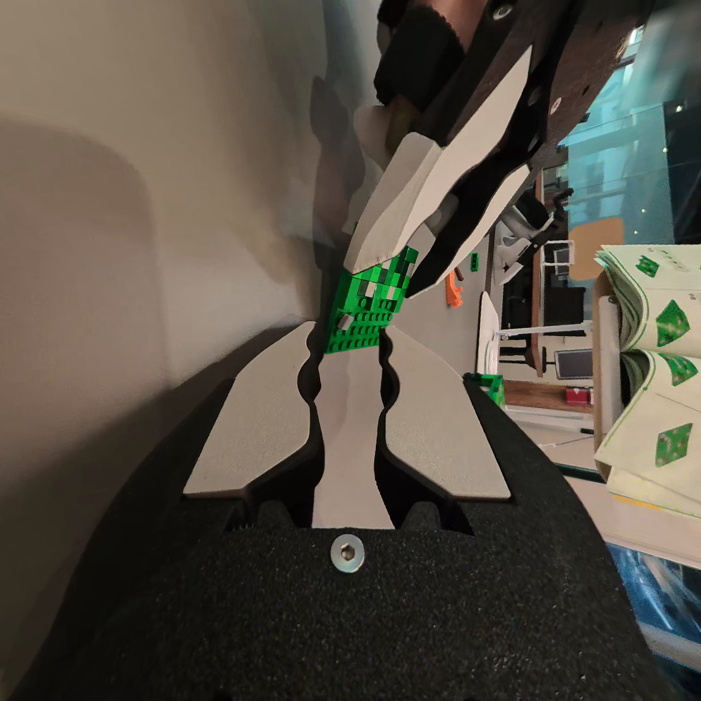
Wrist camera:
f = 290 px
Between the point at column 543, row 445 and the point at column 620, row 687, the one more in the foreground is the point at column 620, row 687.
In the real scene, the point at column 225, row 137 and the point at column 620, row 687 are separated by 16.3 cm, point to point.
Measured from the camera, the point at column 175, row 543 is 5.4 cm away.
